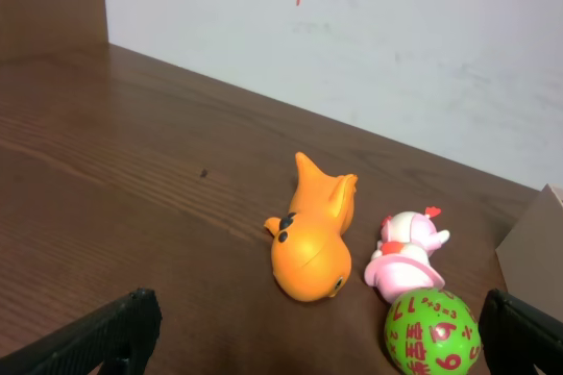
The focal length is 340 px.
Suppose a gust pushed the green ball rightward in the camera's view. Would that bring it nearer to the orange toy animal side to side?
no
A tight bounding box around the green ball must grow to also include the orange toy animal. Which side edge has to be pushed outward, the left or right one?
left
